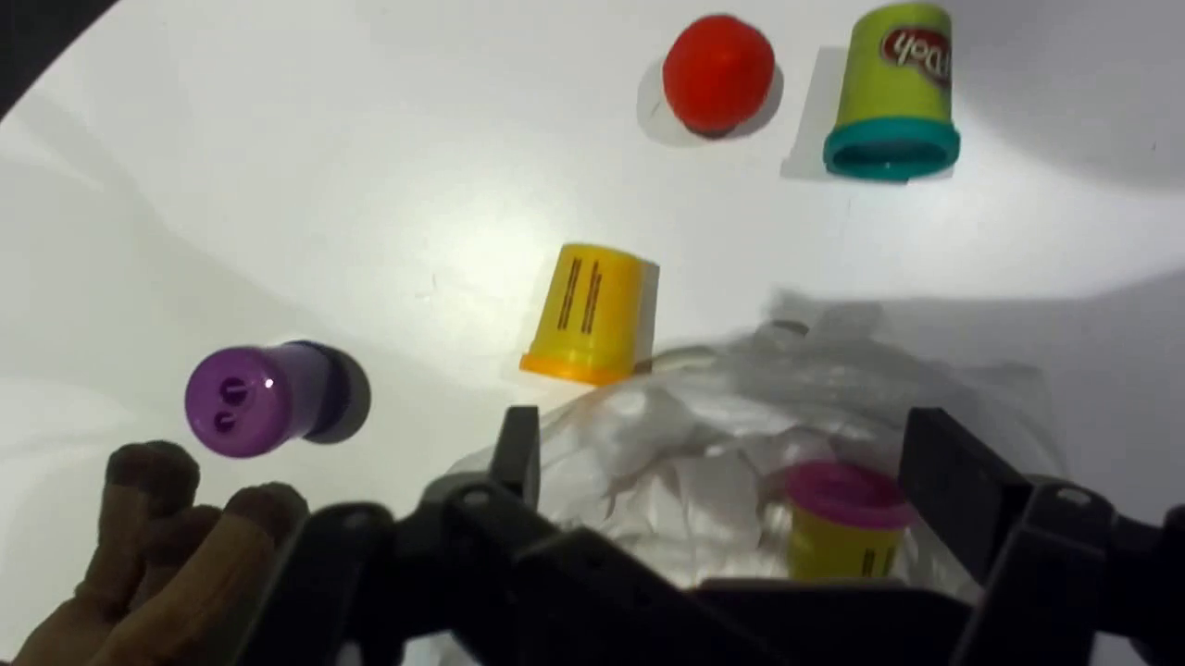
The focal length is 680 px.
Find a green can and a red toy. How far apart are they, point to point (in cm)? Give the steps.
Green can: pixel (894, 137), depth ≈ 25.3 cm
Red toy: pixel (717, 67), depth ≈ 25.9 cm
Gap in the image plane ≈ 7.1 cm
Depth gap = 25.9 − 25.3 = 0.6 cm
Total distance = √(gap in the image plane² + depth gap²) = √(7.1² + 0.6²) = 7.1 cm
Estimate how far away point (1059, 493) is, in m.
0.12
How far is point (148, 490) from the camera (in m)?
0.32
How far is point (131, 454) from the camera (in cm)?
31.8
